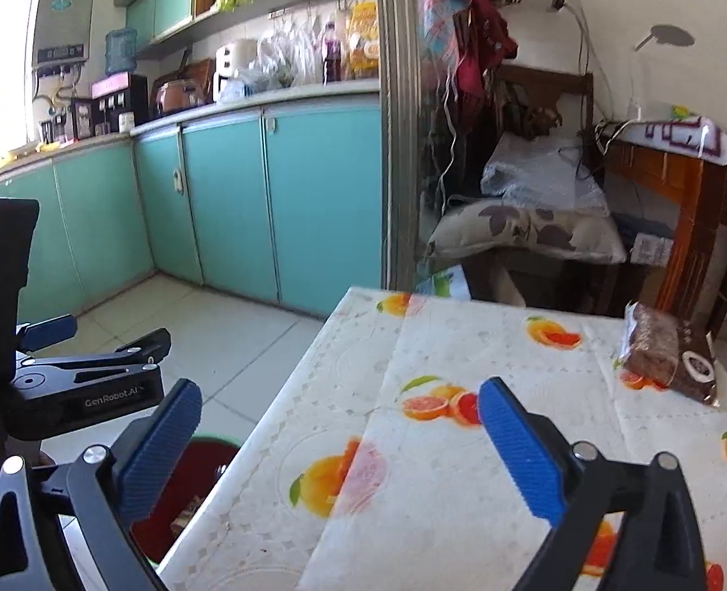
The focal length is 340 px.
Is the gap between the camera and the surface at (129, 264) smaller than 3.1 m? Return JSON. -> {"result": true}
How much distance lies between the surface at (551, 462) and the surface at (129, 264), point to point, in metres? Return JSON. -> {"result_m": 1.790}
Along the viewing direction, how far away is the surface at (551, 462), in metres? Return JSON. -> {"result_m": 0.067}
The surface at (191, 374) is it farther from camera than the surface at (169, 418)? Return JSON. -> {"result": true}
If I'm looking through this camera, how far away is the surface at (109, 362), in metres? Return JSON. -> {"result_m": 0.132}
In terms of distance from the camera, by what margin does the surface at (162, 306) exceed the surface at (519, 59), in metres? Return JSON. -> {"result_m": 0.333}
Any idea how far the surface at (191, 374) is from the surface at (519, 59), in metres? Return JSON. -> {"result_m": 1.574}
